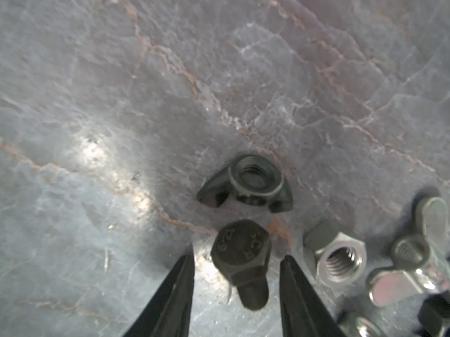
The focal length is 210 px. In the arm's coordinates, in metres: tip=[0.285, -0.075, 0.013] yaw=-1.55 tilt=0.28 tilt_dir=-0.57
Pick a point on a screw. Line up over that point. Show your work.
Screw: pixel (243, 265)
Where the gripper would land: (233, 269)
Error right in the picture ≈ 0.001 m
Error up in the picture ≈ 0.014 m
Picture right, in the arm's axes = (cos(yaw), sin(yaw)) = (cos(-1.55), sin(-1.55)) = (0.021, -1.000)
Picture up, in the arm's axes = (-sin(yaw), cos(yaw)) = (1.000, 0.021)
Move = error right * picture right + error up * picture up = 0.001 * (0.021, -1.000) + 0.014 * (1.000, 0.021) = (0.014, -0.001) m
Goal = tip + move = (0.285, -0.075) + (0.014, -0.001) = (0.299, -0.076) m
Distance to move = sqrt(0.014^2 + (-0.001)^2) = 0.014 m
Lined up already (within 0.02 m)? 0.014 < 0.02, so yes
